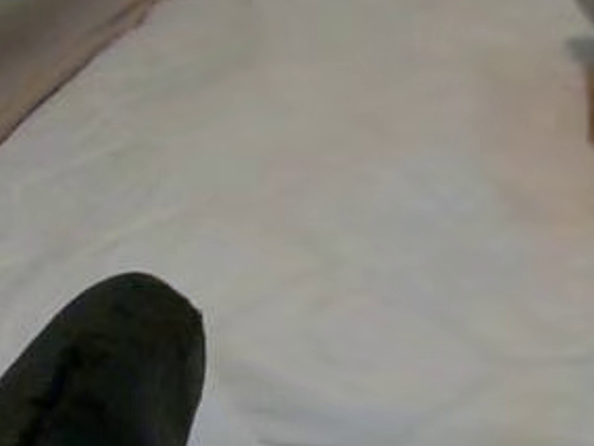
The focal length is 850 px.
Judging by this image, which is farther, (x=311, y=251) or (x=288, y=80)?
(x=288, y=80)

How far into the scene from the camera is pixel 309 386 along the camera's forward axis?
1.230 feet

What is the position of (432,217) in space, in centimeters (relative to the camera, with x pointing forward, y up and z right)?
(46.0, 0.2, 7.5)

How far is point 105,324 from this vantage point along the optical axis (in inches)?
3.44

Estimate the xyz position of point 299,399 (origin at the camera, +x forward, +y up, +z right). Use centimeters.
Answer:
(37.1, -7.7, 0.2)

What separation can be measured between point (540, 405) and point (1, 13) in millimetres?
549

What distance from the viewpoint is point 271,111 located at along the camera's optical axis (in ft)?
2.06

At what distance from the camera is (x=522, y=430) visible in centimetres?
32.7

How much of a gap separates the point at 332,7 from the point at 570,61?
0.28 meters

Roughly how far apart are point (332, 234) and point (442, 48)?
25.6 centimetres

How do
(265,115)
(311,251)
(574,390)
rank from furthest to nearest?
1. (265,115)
2. (311,251)
3. (574,390)

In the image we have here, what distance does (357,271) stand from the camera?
435 mm

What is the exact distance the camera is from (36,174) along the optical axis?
0.63 metres

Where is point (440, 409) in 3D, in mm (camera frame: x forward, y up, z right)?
(345, -78, 60)

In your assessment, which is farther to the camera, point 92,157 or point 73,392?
point 92,157

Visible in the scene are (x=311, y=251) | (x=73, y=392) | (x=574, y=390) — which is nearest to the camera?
(x=73, y=392)

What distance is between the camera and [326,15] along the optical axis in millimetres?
789

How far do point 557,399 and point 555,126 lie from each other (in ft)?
0.76

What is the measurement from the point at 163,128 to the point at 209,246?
0.619 ft

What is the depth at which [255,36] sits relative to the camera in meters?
0.78

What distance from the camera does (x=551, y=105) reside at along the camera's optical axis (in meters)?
0.54

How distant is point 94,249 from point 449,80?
0.888ft

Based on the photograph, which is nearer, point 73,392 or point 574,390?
point 73,392
